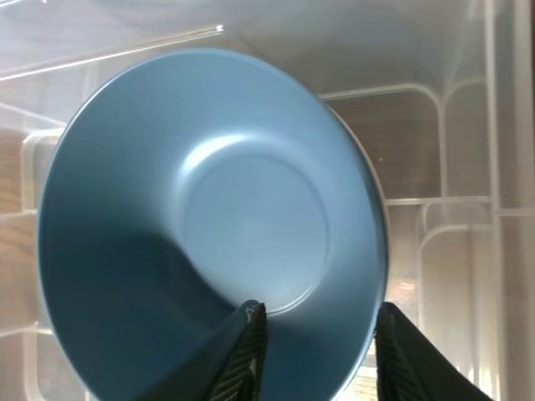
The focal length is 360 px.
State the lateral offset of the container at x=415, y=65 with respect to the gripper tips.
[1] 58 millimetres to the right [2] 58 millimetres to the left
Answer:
[1]
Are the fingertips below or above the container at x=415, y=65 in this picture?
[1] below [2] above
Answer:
[1]
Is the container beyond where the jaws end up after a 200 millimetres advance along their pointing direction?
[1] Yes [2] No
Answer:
[2]
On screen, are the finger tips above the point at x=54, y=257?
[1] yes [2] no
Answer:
[2]
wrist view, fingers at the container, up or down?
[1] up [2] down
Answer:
[1]
